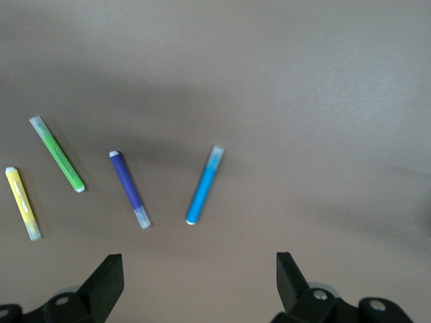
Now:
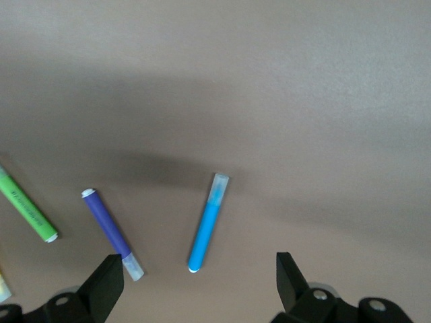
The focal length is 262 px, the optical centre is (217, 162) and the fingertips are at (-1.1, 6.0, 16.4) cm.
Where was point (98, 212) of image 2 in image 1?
[120, 170]
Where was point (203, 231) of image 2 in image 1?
[201, 190]
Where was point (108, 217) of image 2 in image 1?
[127, 175]
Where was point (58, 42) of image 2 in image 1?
[106, 37]
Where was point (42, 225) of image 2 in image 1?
[74, 177]
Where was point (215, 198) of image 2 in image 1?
[212, 164]
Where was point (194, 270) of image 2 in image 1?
[191, 223]
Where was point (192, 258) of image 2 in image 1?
[190, 213]
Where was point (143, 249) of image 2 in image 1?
[152, 204]
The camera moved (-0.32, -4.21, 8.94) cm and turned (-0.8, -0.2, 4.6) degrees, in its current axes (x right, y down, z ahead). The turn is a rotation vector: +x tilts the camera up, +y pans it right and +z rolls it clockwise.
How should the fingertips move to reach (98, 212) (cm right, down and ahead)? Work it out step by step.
Same point in image 1: (120, 170)
Lens distortion: small
Without the rotation = (120, 170) rotated by (0.8, 0.2, -4.6) degrees = (122, 174)
Shift in y = 174 − 212 = -38 px
Pixels from centre = 174 − 162 = 12 px
Depth = (focal length × move down − pixels from centre × move ahead) ÷ shift = (262 × (-4.21) − 12 × 8.94) ÷ (-38) = (-1103.02 − 107.28) ÷ (-38) = -1210.3 ÷ (-38) = 31.8 cm
Right of the camera = (x − centre x) × depth ÷ focal length = (98 − 217) × 31.8 ÷ 262 = -14.4 cm
Down from the camera = (y − centre y) × depth ÷ focal length = (212 − 162) × 31.8 ÷ 262 = 6.1 cm
Offset = (right, down, depth) − fingertips = (-14.4, 6.1, 31.8) − (-1.1, 6.0, 16.4) = (-13.3, 0.1, 15.4) cm
Between the fingers? no
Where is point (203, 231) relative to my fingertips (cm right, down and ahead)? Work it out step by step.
Same point in image 1: (201, 190)
Lens distortion: small
Without the rotation = (201, 190) rotated by (0.8, 0.2, -4.6) degrees = (204, 187)
Shift in y = 187 − 231 = -44 px
Pixels from centre = 187 − 162 = 25 px
Depth = (focal length × move down − pixels from centre × move ahead) ÷ shift = (262 × (-4.21) − 25 × 8.94) ÷ (-44) = (-1103.02 − 223.5) ÷ (-44) = -1326.52 ÷ (-44) = 30.1 cm
Right of the camera = (x − centre x) × depth ÷ focal length = (203 − 217) × 30.1 ÷ 262 = -1.6 cm
Down from the camera = (y − centre y) × depth ÷ focal length = (231 − 162) × 30.1 ÷ 262 = 7.9 cm
Offset = (right, down, depth) − fingertips = (-1.6, 7.9, 30.1) − (-1.1, 6.0, 16.4) = (-0.5, 1.9, 13.7) cm
Between the fingers? no
